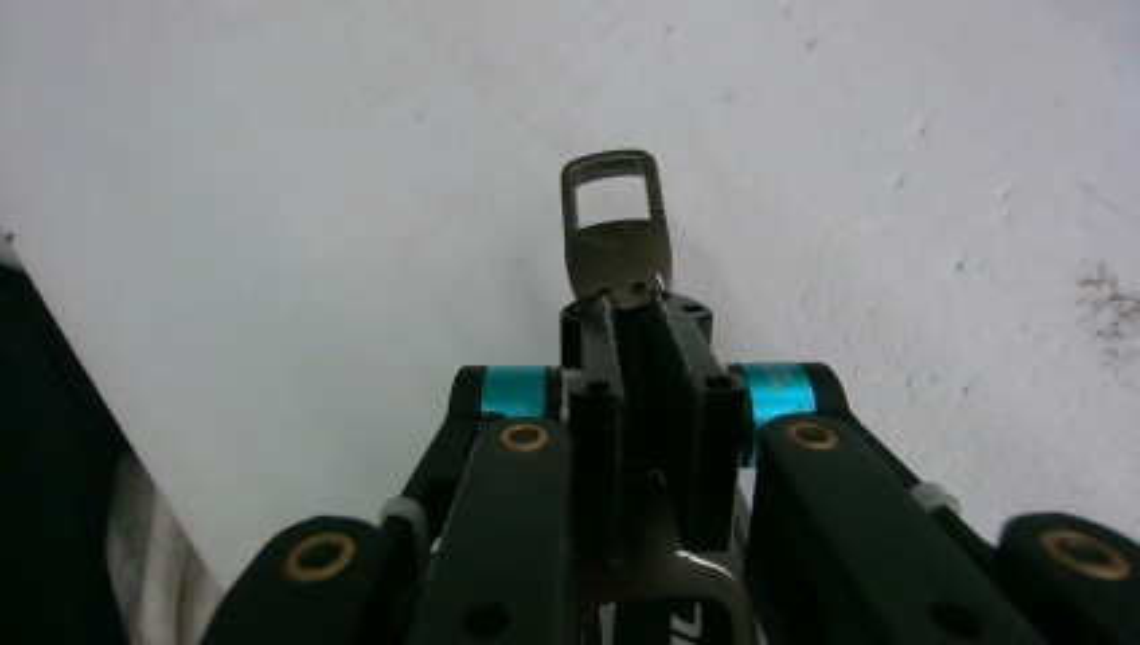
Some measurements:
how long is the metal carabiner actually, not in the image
about 0.034 metres
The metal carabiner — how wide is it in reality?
about 0.021 metres
